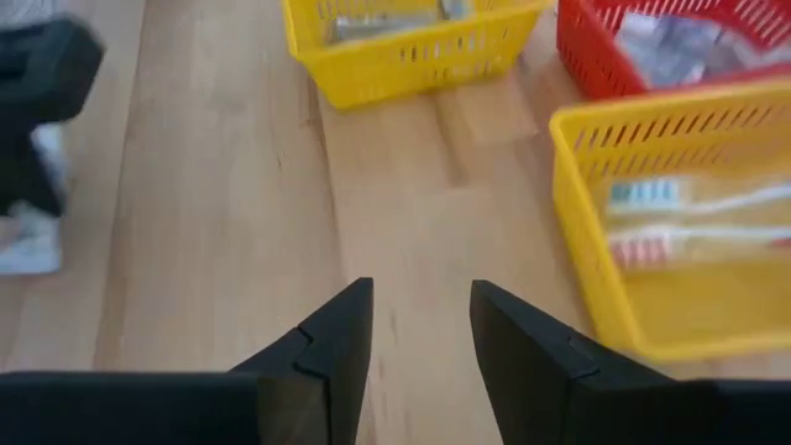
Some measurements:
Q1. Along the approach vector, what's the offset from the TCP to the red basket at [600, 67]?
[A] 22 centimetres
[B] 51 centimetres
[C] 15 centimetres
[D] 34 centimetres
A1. C

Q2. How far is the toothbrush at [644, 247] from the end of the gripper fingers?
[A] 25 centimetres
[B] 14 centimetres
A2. B

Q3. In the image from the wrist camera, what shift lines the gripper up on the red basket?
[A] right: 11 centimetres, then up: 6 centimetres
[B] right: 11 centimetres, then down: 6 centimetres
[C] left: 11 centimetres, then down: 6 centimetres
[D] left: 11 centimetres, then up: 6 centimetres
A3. A

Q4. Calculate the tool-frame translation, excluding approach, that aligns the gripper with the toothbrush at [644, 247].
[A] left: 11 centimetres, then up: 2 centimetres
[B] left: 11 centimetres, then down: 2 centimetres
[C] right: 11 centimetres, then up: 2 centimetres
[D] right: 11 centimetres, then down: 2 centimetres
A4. D

